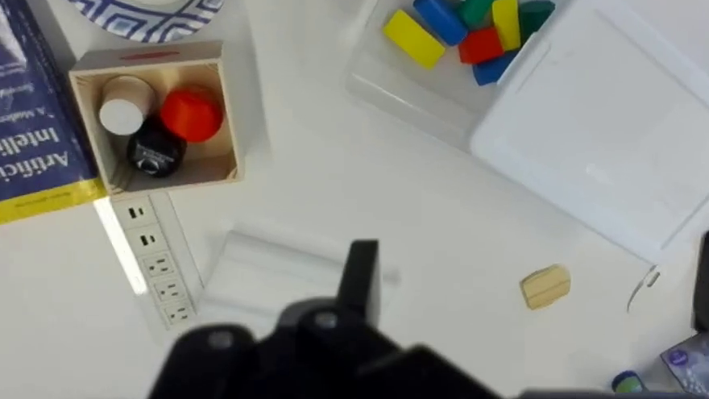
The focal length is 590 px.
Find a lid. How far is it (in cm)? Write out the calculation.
Pixel: (612, 129)
Edge pixels: (555, 204), (680, 53)
Apparent span = sqrt((680 - 555)^2 + (204 - 53)^2) = 196 px
Physical span: about 20.8 cm
Distance = focal length * physical span / apparent span = 590 * 20.8 / 196 = 62.6 cm
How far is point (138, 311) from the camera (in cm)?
73.7
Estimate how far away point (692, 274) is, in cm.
94.2
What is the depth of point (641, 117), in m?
0.652
